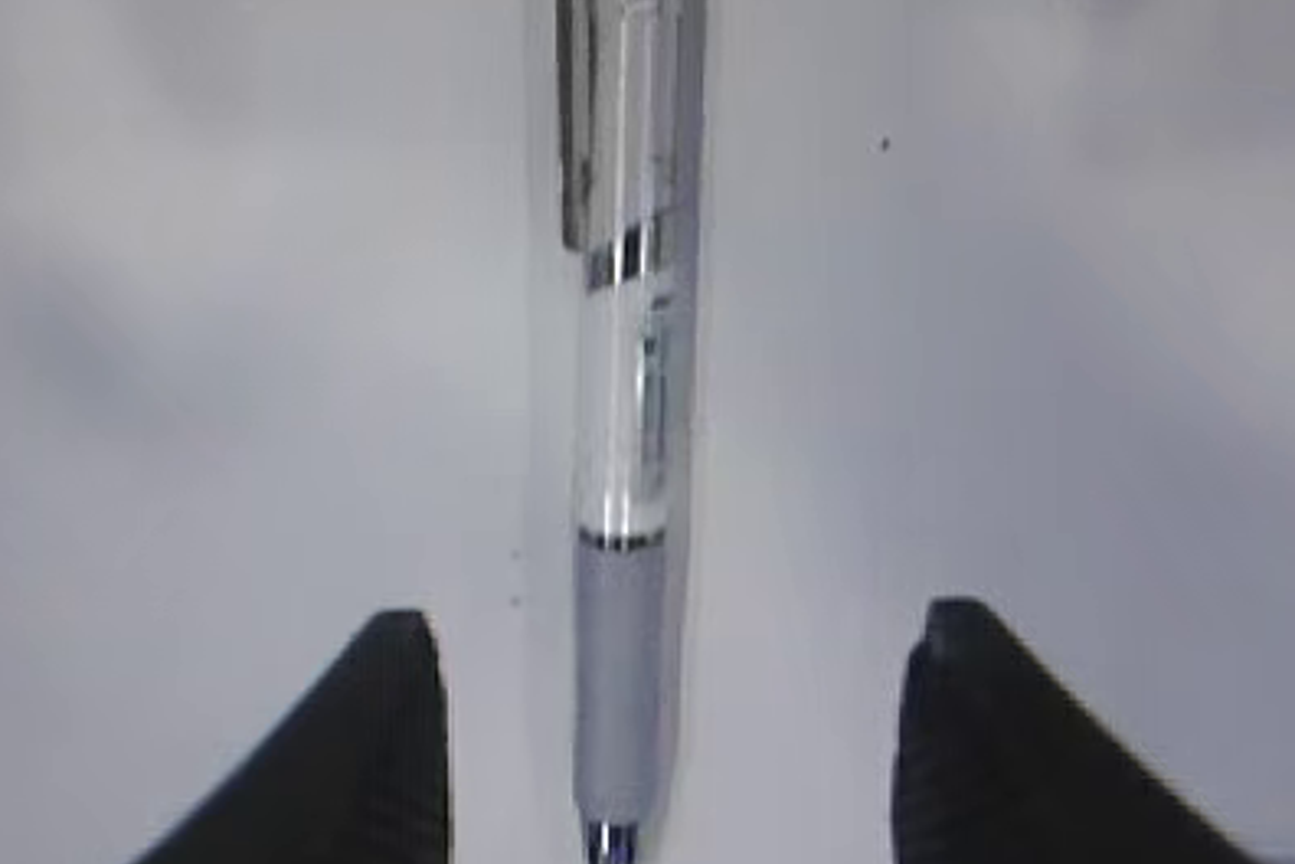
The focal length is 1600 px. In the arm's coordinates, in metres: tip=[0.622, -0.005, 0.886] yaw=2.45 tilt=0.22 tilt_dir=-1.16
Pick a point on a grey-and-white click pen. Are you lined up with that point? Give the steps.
Grey-and-white click pen: pixel (629, 328)
Where the gripper would land: (787, 290)
Offset right in the image ≈ -0.020 m
Offset up in the image ≈ -0.005 m
Image right, in the arm's axes = (cos(yaw), sin(yaw)) = (cos(2.45), sin(2.45)) = (-0.770, 0.638)
Image up, in the arm's axes = (-sin(yaw), cos(yaw)) = (-0.638, -0.770)
Move = offset right × image right + offset up × image up = -0.020 × (-0.770, 0.638) + (-0.005) × (-0.638, -0.770) = (0.019, -0.009) m
New position = tip + move = (0.622, -0.005) + (0.019, -0.009) = (0.641, -0.014) m
Length of the move = √(0.019² + (-0.009)²) = 0.021 m
Lined up (within 0.02 m)? 0.021 ≥ 0.02, so no
